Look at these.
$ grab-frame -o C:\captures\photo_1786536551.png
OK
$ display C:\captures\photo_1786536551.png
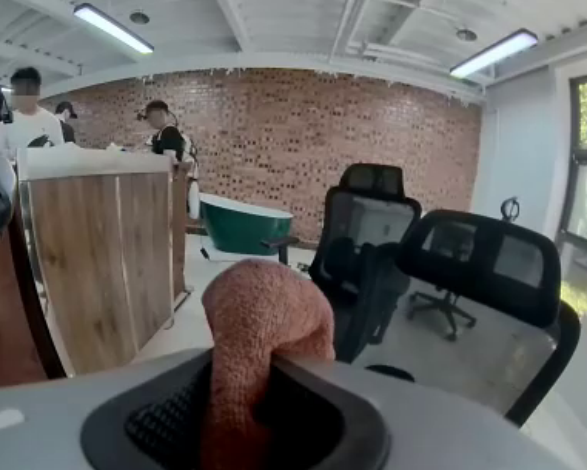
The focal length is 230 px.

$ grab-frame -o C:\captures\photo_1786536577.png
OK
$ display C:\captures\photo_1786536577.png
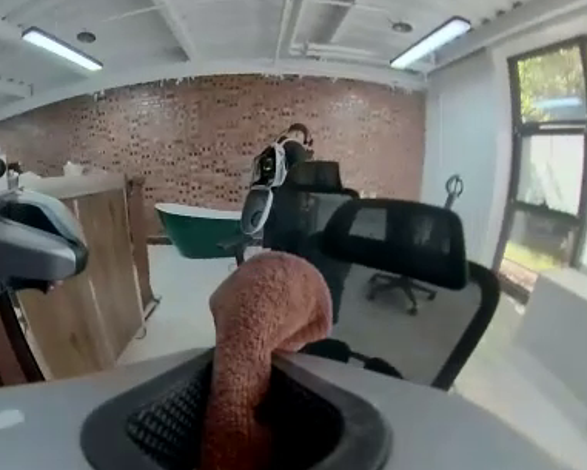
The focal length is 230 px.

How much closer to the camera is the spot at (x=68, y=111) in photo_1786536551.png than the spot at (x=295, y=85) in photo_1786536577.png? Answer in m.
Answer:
1.47 metres.
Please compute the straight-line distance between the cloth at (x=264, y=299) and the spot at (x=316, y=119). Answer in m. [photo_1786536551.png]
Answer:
3.24 metres.
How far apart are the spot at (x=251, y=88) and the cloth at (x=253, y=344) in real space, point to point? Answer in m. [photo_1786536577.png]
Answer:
3.46 metres.
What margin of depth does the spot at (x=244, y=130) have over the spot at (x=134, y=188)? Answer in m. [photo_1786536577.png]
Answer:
1.87 metres.
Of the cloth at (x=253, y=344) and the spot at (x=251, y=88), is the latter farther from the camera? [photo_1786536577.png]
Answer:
Yes.
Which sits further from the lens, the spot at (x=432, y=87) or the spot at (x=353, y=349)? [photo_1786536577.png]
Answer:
The spot at (x=432, y=87).
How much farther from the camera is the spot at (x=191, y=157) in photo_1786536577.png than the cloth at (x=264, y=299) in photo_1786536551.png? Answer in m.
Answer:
2.81 metres.
